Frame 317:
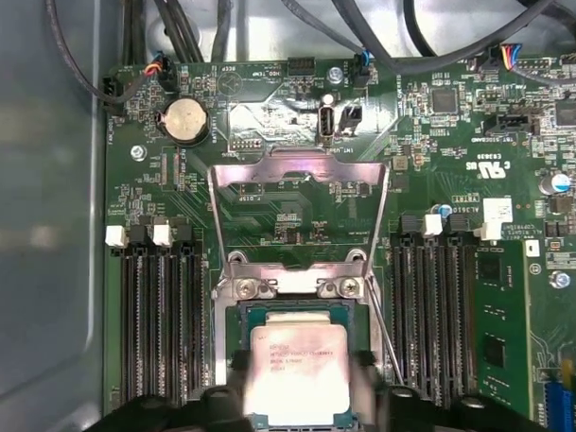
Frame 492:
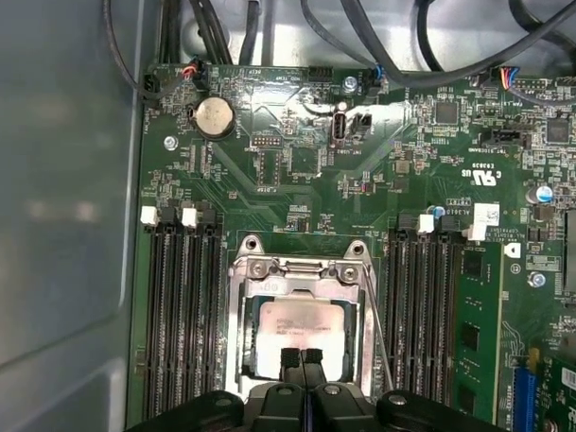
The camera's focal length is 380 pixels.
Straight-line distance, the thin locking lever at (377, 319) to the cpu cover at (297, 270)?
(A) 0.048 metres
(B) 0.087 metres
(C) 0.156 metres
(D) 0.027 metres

(A) 0.048 metres

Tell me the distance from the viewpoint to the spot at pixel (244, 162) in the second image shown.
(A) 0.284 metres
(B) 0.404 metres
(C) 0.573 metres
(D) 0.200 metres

(D) 0.200 metres

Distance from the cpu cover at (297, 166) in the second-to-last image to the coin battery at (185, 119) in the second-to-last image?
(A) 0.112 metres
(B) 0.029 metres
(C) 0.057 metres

(C) 0.057 metres

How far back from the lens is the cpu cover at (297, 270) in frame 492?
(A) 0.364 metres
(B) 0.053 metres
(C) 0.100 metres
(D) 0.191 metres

(D) 0.191 metres

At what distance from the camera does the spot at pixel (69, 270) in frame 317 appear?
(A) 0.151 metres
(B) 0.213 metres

(A) 0.151 metres

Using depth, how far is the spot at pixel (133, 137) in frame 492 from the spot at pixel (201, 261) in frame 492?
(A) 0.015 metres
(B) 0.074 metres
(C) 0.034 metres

(B) 0.074 metres

